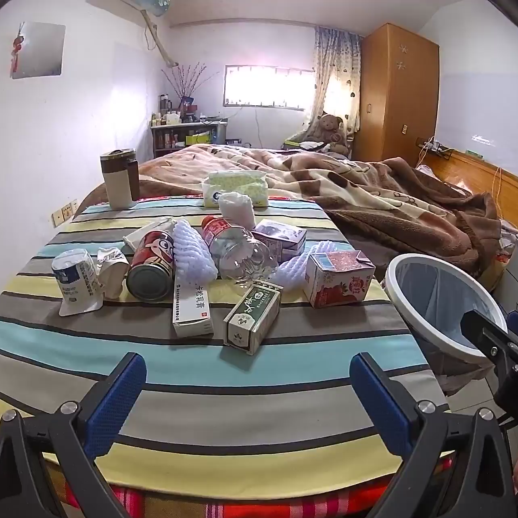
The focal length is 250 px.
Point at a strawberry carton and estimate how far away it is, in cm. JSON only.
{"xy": [339, 282], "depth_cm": 25.5}
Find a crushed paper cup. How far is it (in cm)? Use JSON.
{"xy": [74, 278], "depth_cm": 22.2}
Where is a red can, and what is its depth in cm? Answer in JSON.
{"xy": [153, 266], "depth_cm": 23.9}
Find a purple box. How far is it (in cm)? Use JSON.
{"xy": [280, 238], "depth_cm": 31.6}
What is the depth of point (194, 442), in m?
0.15
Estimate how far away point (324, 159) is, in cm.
93.1
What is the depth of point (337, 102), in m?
2.02
